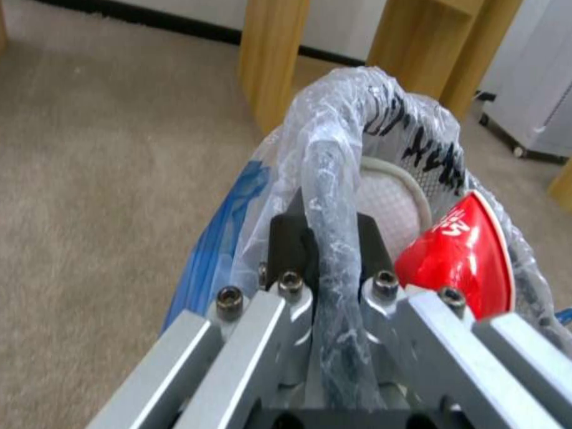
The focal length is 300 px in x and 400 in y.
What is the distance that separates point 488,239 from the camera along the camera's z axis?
0.149 metres

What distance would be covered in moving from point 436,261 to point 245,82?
93.7 centimetres

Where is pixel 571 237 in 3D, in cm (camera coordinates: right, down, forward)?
(107.0, 6.7, 108.9)

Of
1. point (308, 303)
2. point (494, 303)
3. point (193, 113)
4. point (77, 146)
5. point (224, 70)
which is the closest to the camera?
point (308, 303)

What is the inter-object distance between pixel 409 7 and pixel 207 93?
0.753 meters

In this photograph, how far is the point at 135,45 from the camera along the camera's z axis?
0.994m

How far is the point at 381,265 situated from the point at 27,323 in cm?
49.7

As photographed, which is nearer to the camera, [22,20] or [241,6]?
[22,20]

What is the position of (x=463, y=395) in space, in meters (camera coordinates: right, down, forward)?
(0.038, 0.029, 0.063)

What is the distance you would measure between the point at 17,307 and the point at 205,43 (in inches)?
38.70

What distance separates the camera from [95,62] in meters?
0.859

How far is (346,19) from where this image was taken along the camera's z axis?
1.392m

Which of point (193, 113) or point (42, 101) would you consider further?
point (193, 113)

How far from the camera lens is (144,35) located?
3.478 ft

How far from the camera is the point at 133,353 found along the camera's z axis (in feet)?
1.371

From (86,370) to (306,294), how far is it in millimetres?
421

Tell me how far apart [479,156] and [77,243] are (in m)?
1.514

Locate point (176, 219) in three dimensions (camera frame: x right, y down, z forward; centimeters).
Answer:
(-21.4, 0.7, 58.9)

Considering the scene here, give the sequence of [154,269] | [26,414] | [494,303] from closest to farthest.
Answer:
1. [494,303]
2. [26,414]
3. [154,269]

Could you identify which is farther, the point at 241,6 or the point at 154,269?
the point at 241,6

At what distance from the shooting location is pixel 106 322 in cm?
43.3

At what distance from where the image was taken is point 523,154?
150.9cm

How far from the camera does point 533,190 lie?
128.3 centimetres
